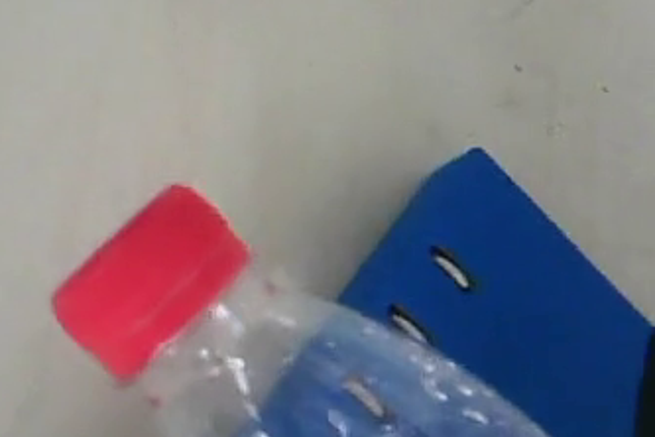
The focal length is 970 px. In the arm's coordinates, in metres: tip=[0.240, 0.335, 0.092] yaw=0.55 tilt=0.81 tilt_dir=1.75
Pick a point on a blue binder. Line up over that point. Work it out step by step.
Blue binder: at (522, 304)
Going straight down, the gripper lands at: (160, 432)
Offset right in the image ~ 0.098 m
Offset up in the image ~ 0.038 m
Image right, in the arm's axes = (cos(yaw), sin(yaw)) = (cos(0.55), sin(0.55)) = (0.853, 0.523)
Image up, in the arm's axes = (-sin(yaw), cos(yaw)) = (-0.523, 0.853)
Move = offset right * image right + offset up * image up = 0.098 * (0.853, 0.523) + 0.038 * (-0.523, 0.853) = (0.064, 0.084) m
Target = tip + move = (0.240, 0.335) + (0.064, 0.084) = (0.304, 0.419) m
Length of the move = sqrt(0.064**2 + 0.084**2) = 0.106 m
Lined up before the move (within 0.02 m)? 0.106 >= 0.02, so no
